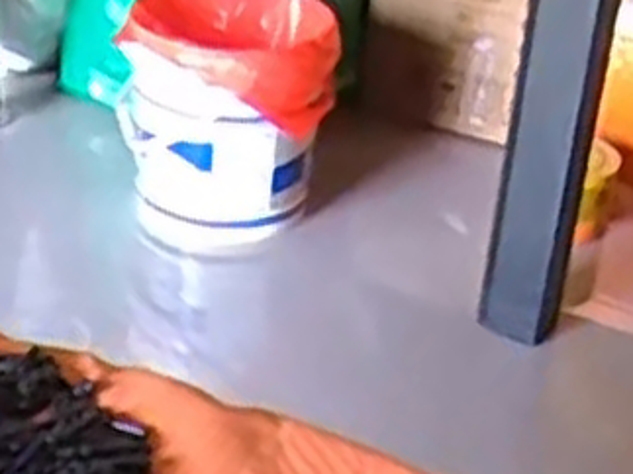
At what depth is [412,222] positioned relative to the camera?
207.9 centimetres

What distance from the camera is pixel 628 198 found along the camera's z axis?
1.961 m

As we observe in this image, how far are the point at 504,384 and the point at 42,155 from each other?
2.611 ft

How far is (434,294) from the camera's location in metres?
2.110

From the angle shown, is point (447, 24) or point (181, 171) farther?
point (447, 24)

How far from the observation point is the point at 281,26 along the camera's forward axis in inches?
69.37

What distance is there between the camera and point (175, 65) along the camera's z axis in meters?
1.598

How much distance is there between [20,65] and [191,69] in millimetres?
634

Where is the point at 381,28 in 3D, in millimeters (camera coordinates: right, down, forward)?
(93, -303, 1997)

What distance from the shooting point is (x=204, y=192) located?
169.1cm

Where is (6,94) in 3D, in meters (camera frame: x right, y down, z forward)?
(-0.477, -0.220, 2.070)

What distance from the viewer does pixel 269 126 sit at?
5.342ft

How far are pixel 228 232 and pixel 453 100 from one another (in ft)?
1.572

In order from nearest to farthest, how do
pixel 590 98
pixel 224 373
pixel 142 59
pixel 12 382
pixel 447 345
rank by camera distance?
pixel 12 382 → pixel 590 98 → pixel 142 59 → pixel 224 373 → pixel 447 345

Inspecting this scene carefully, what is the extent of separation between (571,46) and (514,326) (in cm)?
35.3

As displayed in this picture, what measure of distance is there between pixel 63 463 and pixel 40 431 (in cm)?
2.4

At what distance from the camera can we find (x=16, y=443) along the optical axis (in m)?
0.521

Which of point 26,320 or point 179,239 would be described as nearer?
point 179,239

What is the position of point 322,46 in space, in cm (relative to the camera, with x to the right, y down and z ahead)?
(0.7, -23.1, 165.9)

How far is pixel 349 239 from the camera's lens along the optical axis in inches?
83.30

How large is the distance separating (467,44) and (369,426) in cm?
62.9

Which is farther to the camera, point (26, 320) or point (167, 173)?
point (26, 320)

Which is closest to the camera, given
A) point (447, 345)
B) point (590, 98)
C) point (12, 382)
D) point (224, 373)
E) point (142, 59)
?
point (12, 382)
